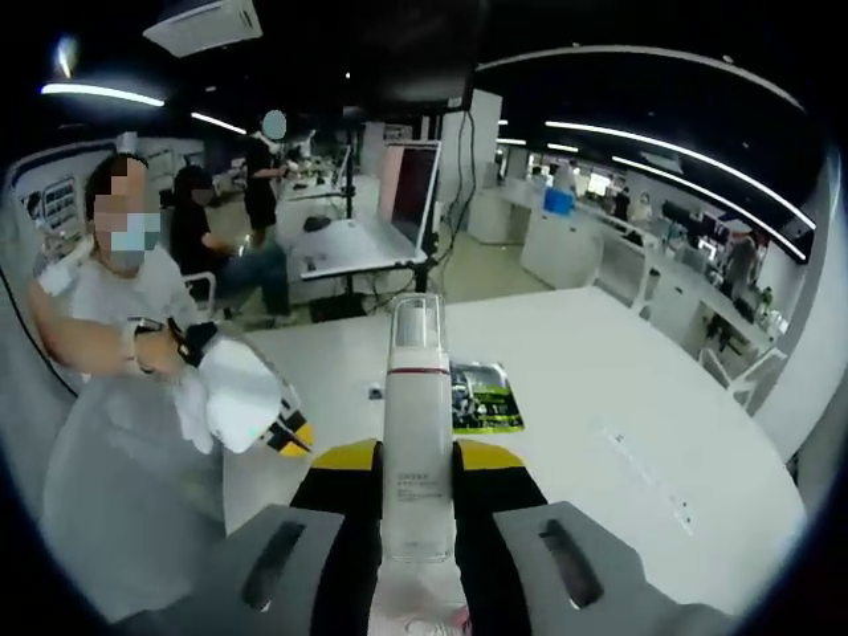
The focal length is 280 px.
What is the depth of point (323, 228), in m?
0.729
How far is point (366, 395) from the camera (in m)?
0.430
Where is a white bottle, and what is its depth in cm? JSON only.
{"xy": [416, 533], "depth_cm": 8.4}
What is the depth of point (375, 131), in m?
4.141
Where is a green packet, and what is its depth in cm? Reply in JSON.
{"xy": [484, 400], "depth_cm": 43.7}
